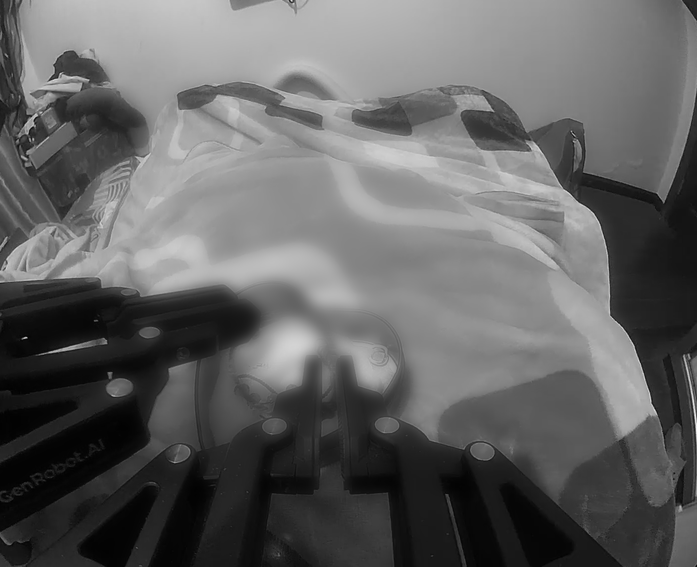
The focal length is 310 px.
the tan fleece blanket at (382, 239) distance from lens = 20.9 cm
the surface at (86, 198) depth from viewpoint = 79.7 cm
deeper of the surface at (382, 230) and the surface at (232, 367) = The surface at (382, 230)
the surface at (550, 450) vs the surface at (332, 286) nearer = The surface at (550, 450)
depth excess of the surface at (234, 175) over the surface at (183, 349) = 16.4 cm
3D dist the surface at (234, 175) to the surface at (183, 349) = 20.8 cm
